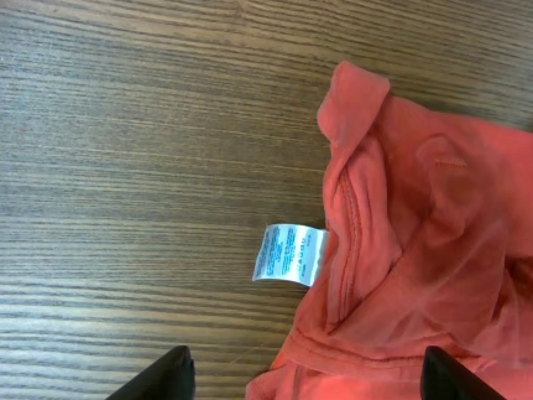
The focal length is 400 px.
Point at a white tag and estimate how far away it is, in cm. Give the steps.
Location: (294, 242)
Endpoints: (285, 278), (297, 224)
Span in pixels = sqrt((297 - 285)**2 + (278 - 224)**2) = 55 px
Physical span ~ 3.1 cm
Distance from the camera = focal length * physical span / span in pixels = 400 * 3.1 / 55 = 22.5 cm
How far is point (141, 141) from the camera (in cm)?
19.4
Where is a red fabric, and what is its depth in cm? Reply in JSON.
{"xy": [501, 260], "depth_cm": 22.3}
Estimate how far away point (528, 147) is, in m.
0.228
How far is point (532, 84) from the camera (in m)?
0.231
